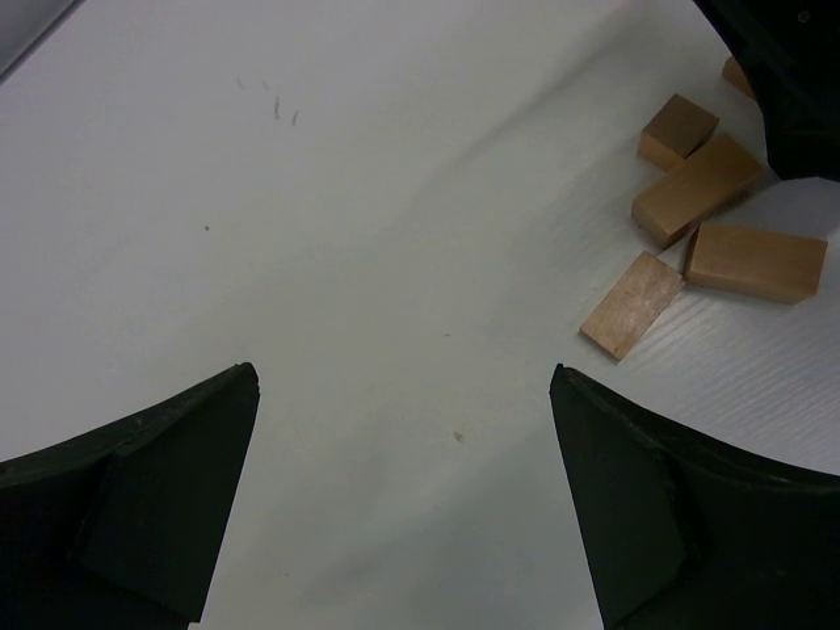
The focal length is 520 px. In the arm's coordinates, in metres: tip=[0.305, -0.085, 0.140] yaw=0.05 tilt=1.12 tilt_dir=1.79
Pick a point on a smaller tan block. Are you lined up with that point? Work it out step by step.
Smaller tan block: pixel (684, 125)
Where the gripper would land if lowered straight down: (494, 402)
Offset right in the picture ~ 0.101 m
Offset up in the picture ~ 0.124 m
Picture right, in the arm's axes = (cos(yaw), sin(yaw)) = (cos(0.05), sin(0.05)) = (0.999, 0.050)
Picture up, in the arm's axes = (-sin(yaw), cos(yaw)) = (-0.050, 0.999)
Move = offset right * picture right + offset up * picture up = 0.101 * (0.999, 0.050) + 0.124 * (-0.050, 0.999) = (0.095, 0.129) m
Target = tip + move = (0.305, -0.085) + (0.095, 0.129) = (0.400, 0.044) m
Length of the move = sqrt(0.095**2 + 0.129**2) = 0.160 m
Lined up (within 0.02 m)? 0.160 >= 0.02, so no
